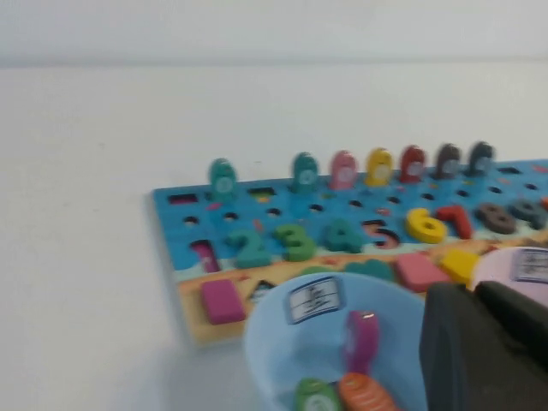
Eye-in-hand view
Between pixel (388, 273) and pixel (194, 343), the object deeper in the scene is pixel (388, 273).
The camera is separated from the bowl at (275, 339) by 31.3 cm.
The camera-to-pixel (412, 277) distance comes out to 38.4 cm.
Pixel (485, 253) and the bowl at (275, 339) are 21.4 cm apart.
